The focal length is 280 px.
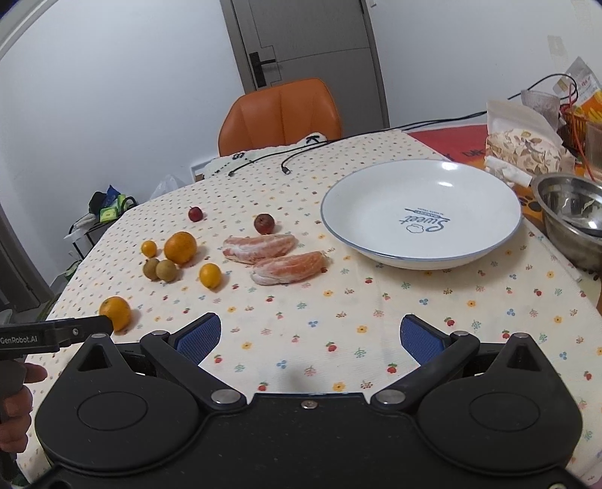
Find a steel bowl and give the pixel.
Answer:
(569, 229)

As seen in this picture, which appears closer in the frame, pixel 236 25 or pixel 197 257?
pixel 197 257

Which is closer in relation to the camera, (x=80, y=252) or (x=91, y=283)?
(x=91, y=283)

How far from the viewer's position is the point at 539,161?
0.889 feet

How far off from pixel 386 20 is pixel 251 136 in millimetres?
1120

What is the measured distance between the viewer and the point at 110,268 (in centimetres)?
37.8

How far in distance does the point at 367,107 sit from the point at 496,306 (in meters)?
1.83

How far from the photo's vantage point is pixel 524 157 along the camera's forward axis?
29.6 centimetres

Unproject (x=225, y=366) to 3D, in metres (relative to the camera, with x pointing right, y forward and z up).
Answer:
(-0.065, 0.197, -0.091)

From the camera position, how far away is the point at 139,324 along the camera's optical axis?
254 mm

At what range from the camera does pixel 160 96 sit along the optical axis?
1.44m

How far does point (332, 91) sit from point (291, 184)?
1.48 meters

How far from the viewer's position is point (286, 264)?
25.2cm

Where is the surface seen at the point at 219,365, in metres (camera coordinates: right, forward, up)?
(-0.071, 0.199, -0.092)

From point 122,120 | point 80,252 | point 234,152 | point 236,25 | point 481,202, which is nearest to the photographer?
point 481,202

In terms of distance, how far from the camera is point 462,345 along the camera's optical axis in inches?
3.03

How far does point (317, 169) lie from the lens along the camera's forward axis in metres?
0.48

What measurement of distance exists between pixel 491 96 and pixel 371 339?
3.324 ft
